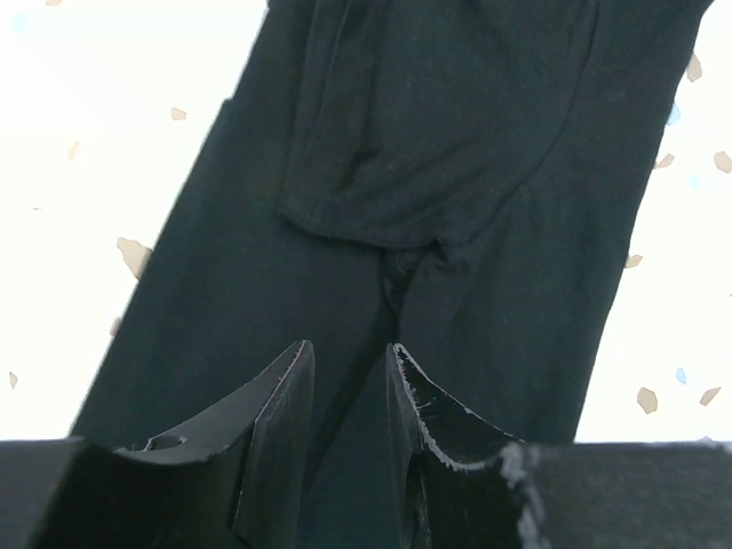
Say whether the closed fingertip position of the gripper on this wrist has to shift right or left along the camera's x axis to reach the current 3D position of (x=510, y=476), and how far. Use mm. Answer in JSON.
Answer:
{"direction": "right", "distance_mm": 19}

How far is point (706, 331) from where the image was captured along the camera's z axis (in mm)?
245

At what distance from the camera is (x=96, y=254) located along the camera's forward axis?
0.690 feet

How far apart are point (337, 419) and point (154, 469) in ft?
0.581

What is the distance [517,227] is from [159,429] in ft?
0.644

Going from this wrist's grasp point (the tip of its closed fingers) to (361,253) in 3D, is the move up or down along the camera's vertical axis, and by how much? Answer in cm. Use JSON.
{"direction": "up", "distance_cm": 3.7}

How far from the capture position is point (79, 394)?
20.3cm

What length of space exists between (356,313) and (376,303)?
11 mm

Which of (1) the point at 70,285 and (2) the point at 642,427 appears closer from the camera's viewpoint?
(1) the point at 70,285

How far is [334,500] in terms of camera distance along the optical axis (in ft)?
0.685

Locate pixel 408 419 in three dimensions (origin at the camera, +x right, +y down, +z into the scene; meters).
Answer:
(0.007, 0.028, 0.087)

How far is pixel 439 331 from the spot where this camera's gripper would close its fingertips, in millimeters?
73

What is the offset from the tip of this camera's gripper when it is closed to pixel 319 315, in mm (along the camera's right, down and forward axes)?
(-18, -7, 67)

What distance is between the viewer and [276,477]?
0.289 ft

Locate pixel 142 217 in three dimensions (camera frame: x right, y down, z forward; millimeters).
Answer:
(-112, -29, 214)

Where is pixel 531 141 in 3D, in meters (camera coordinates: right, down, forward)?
(0.082, -0.071, 0.231)

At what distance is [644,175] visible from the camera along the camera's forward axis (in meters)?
0.232

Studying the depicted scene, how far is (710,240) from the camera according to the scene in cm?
25.0

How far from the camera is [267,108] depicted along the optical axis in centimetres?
22.0

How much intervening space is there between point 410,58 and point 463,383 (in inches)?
6.59

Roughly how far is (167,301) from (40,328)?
0.059 metres

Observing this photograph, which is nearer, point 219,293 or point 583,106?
point 219,293

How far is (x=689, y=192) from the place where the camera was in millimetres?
252

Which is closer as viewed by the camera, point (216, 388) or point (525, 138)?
point (216, 388)

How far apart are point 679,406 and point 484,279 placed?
132 mm
